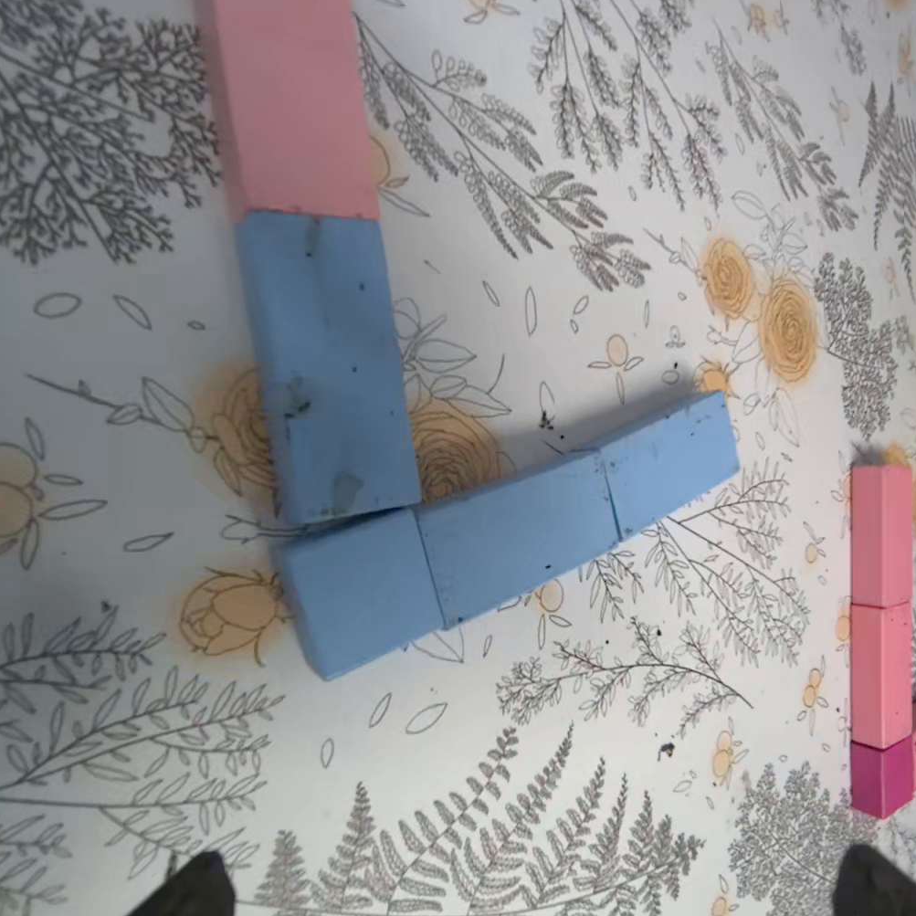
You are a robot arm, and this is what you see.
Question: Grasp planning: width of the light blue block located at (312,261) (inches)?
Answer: 1.2

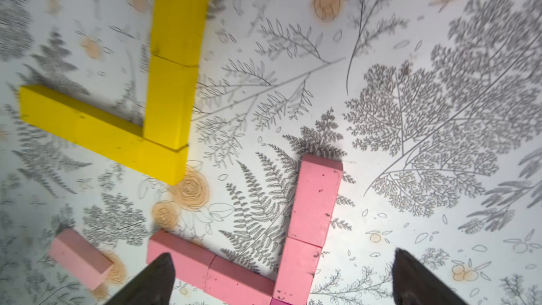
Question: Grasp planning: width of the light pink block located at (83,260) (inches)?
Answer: 1.5

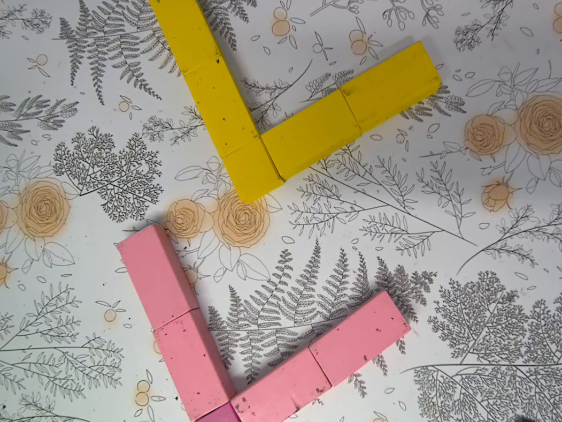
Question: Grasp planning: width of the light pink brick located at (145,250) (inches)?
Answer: 1.3

